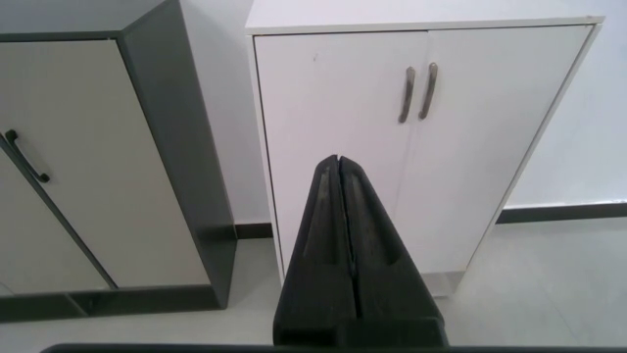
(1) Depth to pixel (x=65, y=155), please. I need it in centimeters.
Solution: Approximately 52 centimeters.
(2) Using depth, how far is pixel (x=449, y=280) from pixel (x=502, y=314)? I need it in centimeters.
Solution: Approximately 16 centimeters.
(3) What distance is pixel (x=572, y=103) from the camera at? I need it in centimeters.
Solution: Approximately 81 centimeters.
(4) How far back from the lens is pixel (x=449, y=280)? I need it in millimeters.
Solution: Approximately 864 millimeters.
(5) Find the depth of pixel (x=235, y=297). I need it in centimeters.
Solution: Approximately 88 centimeters.
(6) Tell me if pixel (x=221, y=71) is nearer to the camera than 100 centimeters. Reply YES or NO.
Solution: YES.
